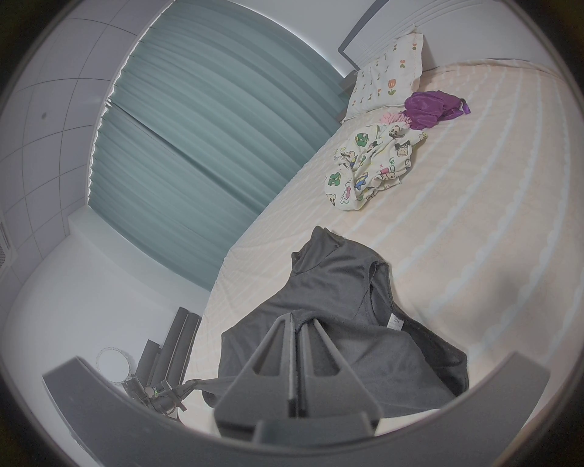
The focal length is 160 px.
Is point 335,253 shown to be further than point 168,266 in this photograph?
No

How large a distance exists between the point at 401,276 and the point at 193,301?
2.74m

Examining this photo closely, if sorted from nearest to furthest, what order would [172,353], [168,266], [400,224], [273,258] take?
1. [400,224]
2. [273,258]
3. [172,353]
4. [168,266]

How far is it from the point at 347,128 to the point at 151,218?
91.87 inches

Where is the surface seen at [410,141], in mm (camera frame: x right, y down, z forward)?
(286, -222, 290)

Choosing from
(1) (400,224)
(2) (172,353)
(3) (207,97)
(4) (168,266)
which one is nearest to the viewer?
(1) (400,224)

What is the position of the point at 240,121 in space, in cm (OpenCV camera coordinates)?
(-47.1, -102.8, 122.7)

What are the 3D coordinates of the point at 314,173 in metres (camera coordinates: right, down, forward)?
(0.122, -0.329, 0.832)

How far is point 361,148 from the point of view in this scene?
415mm

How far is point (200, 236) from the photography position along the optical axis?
1855 mm

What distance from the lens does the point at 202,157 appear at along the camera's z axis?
1.36m

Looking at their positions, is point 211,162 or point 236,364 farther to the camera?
point 211,162

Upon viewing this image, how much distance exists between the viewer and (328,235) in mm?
379

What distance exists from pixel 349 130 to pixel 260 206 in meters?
1.18

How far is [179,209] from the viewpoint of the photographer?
5.321ft

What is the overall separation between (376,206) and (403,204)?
67mm

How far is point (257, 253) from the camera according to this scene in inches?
31.17

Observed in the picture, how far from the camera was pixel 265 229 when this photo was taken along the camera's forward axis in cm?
95.2

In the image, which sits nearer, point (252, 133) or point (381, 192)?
point (381, 192)

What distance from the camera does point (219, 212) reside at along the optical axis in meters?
1.71

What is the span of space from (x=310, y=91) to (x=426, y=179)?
4.907ft

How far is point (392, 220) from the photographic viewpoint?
27.3 centimetres

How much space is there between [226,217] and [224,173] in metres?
0.50
